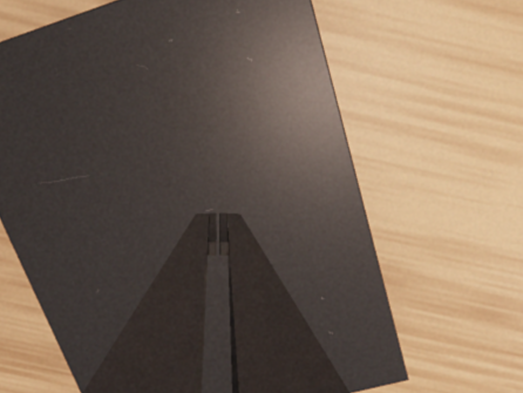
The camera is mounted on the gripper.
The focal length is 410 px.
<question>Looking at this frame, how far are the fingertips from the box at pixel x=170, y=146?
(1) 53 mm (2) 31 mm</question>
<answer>1</answer>
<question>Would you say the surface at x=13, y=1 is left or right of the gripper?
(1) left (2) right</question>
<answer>1</answer>
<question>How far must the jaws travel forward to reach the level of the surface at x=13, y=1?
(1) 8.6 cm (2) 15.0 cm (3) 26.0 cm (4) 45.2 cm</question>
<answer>1</answer>
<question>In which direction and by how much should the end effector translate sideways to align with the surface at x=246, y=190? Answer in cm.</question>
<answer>Right 1.3 cm</answer>
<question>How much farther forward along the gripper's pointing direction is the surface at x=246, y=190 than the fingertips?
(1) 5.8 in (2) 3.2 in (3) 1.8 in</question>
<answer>3</answer>
